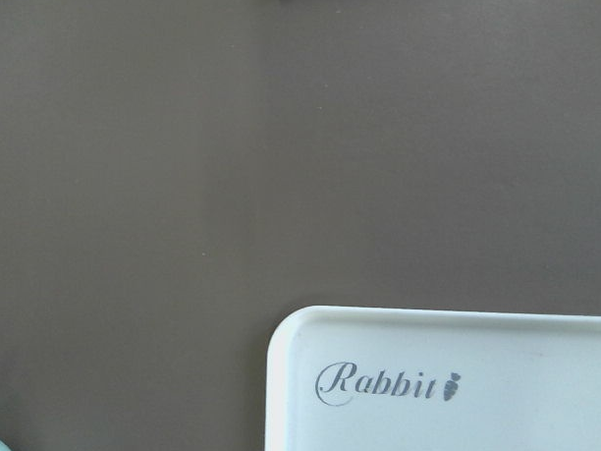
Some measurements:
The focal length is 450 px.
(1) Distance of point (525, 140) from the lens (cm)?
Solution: 27.3 cm
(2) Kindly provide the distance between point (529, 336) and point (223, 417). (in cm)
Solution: 20.2 cm
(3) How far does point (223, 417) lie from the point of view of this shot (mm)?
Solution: 311 mm
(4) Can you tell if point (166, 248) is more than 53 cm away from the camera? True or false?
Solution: False
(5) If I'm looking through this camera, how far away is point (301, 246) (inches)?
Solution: 12.1 in
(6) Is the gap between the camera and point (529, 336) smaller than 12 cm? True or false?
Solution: False
